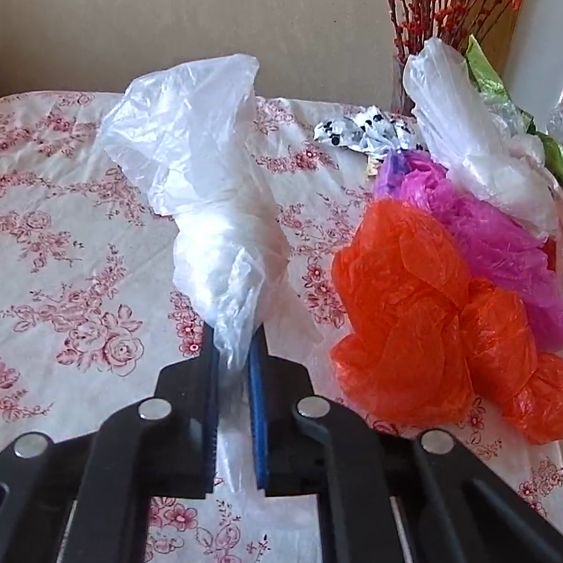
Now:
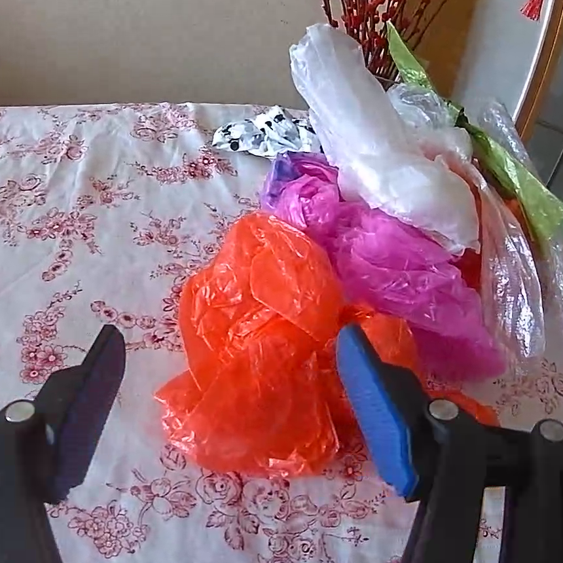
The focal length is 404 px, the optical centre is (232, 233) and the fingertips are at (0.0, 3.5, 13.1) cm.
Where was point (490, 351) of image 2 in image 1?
out of view
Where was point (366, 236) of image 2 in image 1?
[480, 223]
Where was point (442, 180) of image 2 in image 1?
[533, 179]
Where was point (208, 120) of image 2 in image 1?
[304, 115]
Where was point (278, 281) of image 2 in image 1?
[425, 257]
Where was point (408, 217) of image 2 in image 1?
[509, 208]
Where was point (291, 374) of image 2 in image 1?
[442, 335]
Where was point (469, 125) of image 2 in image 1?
[539, 132]
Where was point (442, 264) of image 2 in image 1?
[533, 249]
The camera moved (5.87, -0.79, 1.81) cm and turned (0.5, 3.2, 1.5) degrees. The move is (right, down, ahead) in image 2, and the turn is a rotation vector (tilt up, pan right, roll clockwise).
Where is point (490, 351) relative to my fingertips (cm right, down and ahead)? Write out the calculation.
In image 1: out of view, so can't triangulate
Estimated depth: about 14.6 cm
Right of the camera: about 11.4 cm
Down from the camera: about 5.2 cm
Offset = (right, down, depth) - fingertips = (11.4, 5.2, 14.6) - (0.0, 3.5, 13.1) = (11.4, 1.7, 1.5) cm
Between the fingers? no
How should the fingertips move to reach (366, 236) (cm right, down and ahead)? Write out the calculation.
In image 1: (480, 223)
Lens distortion: too large to triangulate
Estimated depth: about 16.9 cm
Right of the camera: about 5.9 cm
Down from the camera: about 0.2 cm
Offset = (right, down, depth) - fingertips = (5.9, 0.2, 16.9) - (0.0, 3.5, 13.1) = (5.9, -3.3, 3.8) cm
Between the fingers? no
